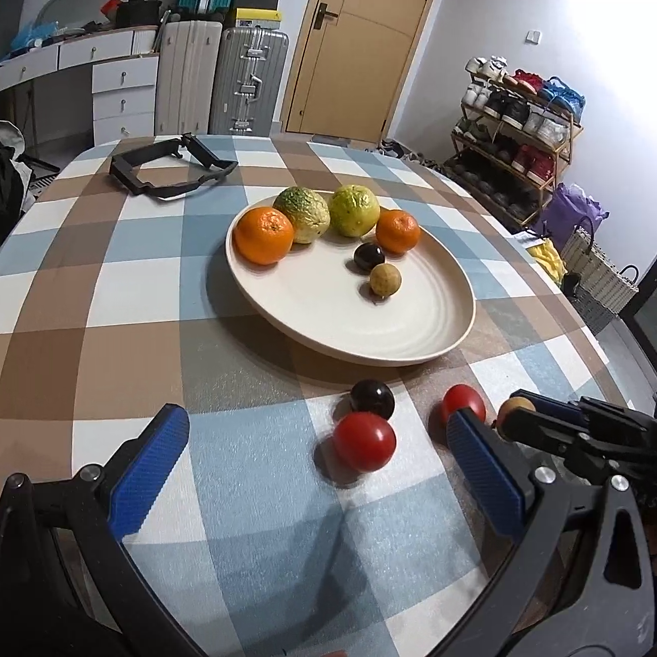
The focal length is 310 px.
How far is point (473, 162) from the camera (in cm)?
152.6
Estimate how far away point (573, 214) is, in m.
0.934
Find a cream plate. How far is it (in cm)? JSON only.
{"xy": [407, 329], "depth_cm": 21.9}
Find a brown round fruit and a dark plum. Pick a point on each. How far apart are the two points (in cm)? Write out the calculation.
Brown round fruit: pixel (515, 404), depth ≈ 15.1 cm
Dark plum: pixel (373, 398), depth ≈ 15.2 cm
Offset in the image plane ≈ 9.0 cm
Depth offset = 15.2 − 15.1 = 0.1 cm
Straight-line distance = √(offset in the image plane² + depth offset²) = √(9.0² + 0.1²) = 9.0 cm
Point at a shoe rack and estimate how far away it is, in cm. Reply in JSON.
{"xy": [518, 137], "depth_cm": 121.6}
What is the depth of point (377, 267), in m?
0.225
